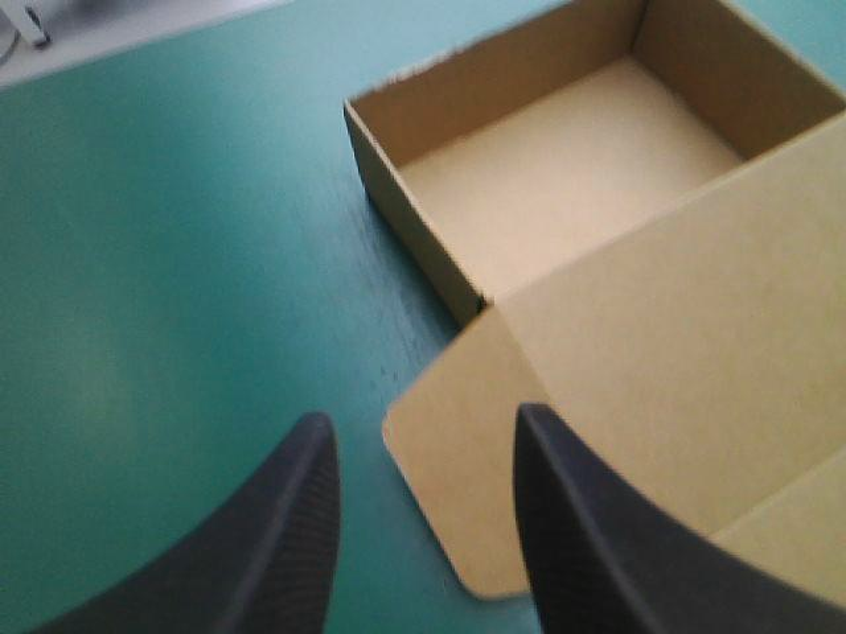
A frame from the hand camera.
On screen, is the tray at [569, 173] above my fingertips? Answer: Yes.
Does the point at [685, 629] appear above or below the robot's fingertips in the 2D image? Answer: Below.
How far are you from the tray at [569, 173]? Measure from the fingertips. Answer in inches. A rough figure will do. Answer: 18 inches.
